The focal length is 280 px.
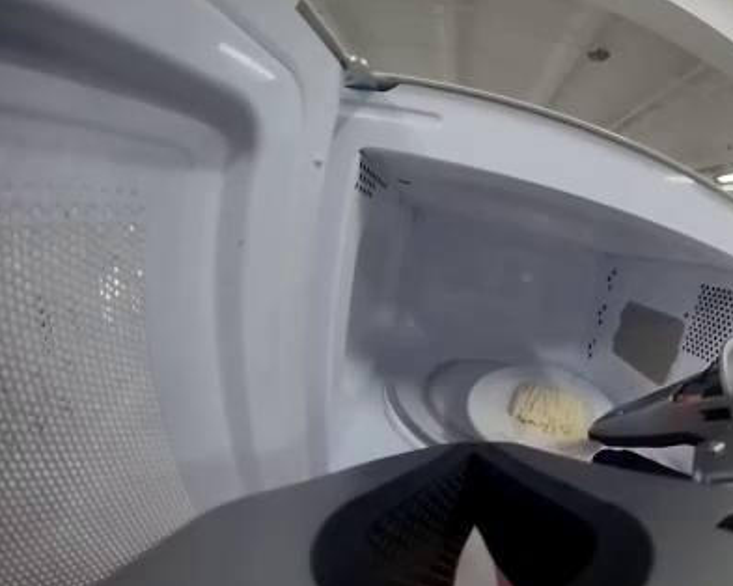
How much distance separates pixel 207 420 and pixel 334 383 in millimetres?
74

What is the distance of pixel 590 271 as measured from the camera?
308 mm

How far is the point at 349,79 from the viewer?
0.103 meters

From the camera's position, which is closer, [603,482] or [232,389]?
[603,482]

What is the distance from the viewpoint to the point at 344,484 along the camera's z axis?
0.074 meters

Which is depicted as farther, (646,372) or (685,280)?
(646,372)

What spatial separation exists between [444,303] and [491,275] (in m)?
0.074

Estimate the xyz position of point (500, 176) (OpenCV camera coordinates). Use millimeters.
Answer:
(53, -50, 103)

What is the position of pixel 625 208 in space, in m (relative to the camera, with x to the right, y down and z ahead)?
(0.111, -0.041, 0.088)

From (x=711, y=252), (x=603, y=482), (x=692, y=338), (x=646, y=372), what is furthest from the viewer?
(x=646, y=372)

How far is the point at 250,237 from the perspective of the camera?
3.39 inches

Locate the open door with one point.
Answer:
(53, 357)

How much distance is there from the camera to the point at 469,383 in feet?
0.871

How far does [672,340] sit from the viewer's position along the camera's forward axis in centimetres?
15.7

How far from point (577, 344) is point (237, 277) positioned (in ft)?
1.396

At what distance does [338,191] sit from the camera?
12.0 centimetres

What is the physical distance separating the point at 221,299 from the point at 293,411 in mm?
66

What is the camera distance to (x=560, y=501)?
1.93 inches
